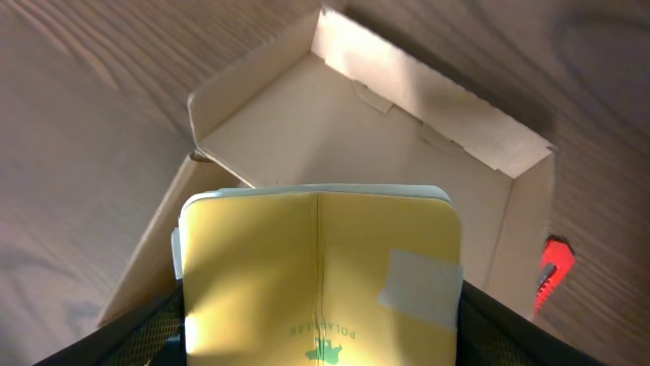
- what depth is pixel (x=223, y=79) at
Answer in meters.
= 0.191
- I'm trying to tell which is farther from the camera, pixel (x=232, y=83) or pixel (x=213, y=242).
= pixel (x=232, y=83)
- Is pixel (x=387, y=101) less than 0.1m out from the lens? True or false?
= False.
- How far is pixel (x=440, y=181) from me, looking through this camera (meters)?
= 0.236
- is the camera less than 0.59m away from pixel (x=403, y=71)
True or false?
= True.
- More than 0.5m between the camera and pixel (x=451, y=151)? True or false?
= False.
